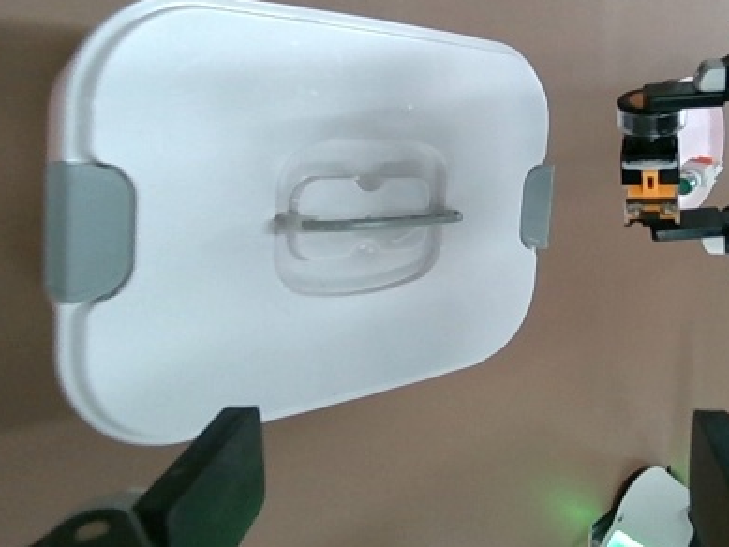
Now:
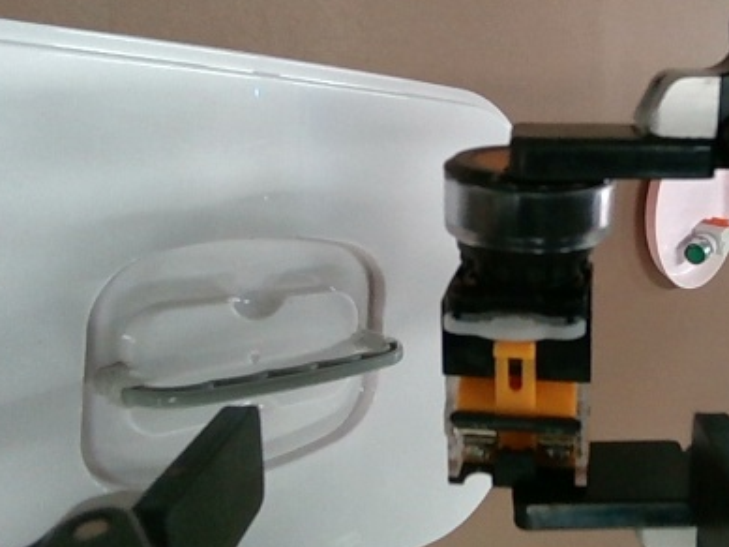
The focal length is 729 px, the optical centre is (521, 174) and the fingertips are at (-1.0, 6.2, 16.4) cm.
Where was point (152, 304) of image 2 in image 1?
[309, 177]
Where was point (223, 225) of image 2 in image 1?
[351, 128]
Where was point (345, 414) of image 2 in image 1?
[422, 263]
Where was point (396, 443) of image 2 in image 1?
[449, 287]
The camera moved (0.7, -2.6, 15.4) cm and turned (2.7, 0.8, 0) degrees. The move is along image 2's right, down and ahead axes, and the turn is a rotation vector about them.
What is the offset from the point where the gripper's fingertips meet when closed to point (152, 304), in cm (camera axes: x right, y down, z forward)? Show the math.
Same point in image 1: (309, 177)
Lens distortion: small
With the camera's turn undone = (309, 177) rotated by (-2.7, -0.8, 0) degrees = (298, 211)
Disparity in x = 298 − 152 = 146 px
Pixels from centre = 298 − 521 = -223 px
Depth = (focal length × move right − pixels from centre × move ahead) ÷ disparity = (729 × 0.7 − (-223) × 15.4) ÷ 146 = (510.3 − (-3434.2)) ÷ 146 = 3944.5 ÷ 146 = 27.0 cm
Right of the camera = (x − centre x) × depth ÷ focal length = (152 − 521) × 27.0 ÷ 729 = -13.7 cm
Down from the camera = (y − centre y) × depth ÷ focal length = (304 − 174) × 27.0 ÷ 729 = 4.8 cm
From the fingertips = (right, down, depth) − fingertips = (-13.7, 4.8, 27.0) − (-1.0, 6.2, 16.4) = (-12.7, -1.4, 10.6) cm
Would closing now pinch that exact spot? no
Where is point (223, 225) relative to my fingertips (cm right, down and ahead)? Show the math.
Same point in image 1: (351, 128)
Lens distortion: small
With the camera's turn undone = (351, 128) rotated by (-2.7, -0.8, 0) degrees = (341, 162)
Disparity in x = 341 − 223 = 118 px
Pixels from centre = 341 − 521 = -180 px
Depth = (focal length × move right − pixels from centre × move ahead) ÷ disparity = (729 × 0.7 − (-180) × 15.4) ÷ 118 = (510.3 − (-2772)) ÷ 118 = 3282.3 ÷ 118 = 27.8 cm
Right of the camera = (x − centre x) × depth ÷ focal length = (223 − 521) × 27.8 ÷ 729 = -11.4 cm
Down from the camera = (y − centre y) × depth ÷ focal length = (225 − 174) × 27.8 ÷ 729 = 1.9 cm
From the fingertips = (right, down, depth) − fingertips = (-11.4, 1.9, 27.8) − (-1.0, 6.2, 16.4) = (-10.4, -4.3, 11.4) cm
Would closing now pinch that exact spot? no
